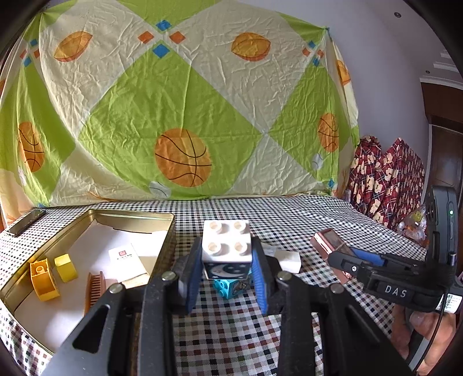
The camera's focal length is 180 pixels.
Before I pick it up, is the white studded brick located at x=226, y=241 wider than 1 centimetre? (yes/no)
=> Yes.
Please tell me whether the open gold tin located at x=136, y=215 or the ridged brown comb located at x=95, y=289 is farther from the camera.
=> The open gold tin.
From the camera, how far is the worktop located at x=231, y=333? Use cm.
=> 14.6 centimetres.
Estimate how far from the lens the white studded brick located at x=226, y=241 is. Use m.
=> 0.108 metres.
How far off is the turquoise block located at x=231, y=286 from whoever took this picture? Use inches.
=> 7.4 inches.
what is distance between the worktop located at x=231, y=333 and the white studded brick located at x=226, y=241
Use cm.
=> 12.1 centimetres.
